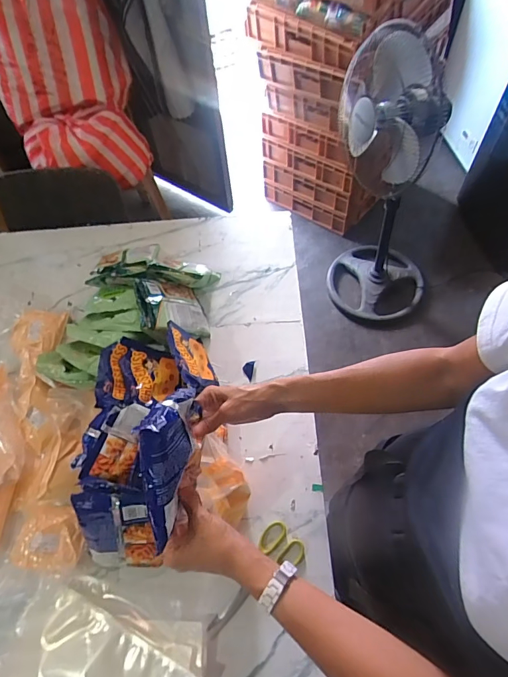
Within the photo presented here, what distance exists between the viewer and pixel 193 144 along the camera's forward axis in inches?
82.23

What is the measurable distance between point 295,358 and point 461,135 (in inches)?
72.29

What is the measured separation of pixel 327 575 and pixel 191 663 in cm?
22.7

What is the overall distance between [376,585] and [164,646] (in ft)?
1.128

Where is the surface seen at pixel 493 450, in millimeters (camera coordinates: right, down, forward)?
(166, 77, 274)

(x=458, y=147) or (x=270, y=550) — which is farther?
(x=458, y=147)

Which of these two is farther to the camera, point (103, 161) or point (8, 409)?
point (103, 161)

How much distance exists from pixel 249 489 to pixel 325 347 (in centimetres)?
100.6

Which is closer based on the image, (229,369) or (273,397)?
(273,397)

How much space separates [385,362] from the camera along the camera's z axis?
478 mm

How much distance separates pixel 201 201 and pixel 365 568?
2168 millimetres

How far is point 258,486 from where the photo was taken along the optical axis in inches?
27.24

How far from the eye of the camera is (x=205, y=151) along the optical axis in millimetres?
2108

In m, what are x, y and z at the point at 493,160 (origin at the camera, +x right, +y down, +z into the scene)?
(0.928, -0.691, 1.537)

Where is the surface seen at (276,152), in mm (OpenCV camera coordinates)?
(109, -890, 1894)

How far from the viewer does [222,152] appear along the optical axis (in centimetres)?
211.4

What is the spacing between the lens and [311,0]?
134.4 centimetres

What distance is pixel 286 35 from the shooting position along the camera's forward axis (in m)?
1.489

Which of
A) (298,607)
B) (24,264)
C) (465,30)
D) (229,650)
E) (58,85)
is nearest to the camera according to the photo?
(298,607)

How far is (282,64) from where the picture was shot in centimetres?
157.0

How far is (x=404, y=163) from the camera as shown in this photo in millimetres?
1058

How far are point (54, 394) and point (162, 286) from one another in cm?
30.3

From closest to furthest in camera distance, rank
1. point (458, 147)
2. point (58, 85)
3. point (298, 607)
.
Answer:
1. point (298, 607)
2. point (58, 85)
3. point (458, 147)
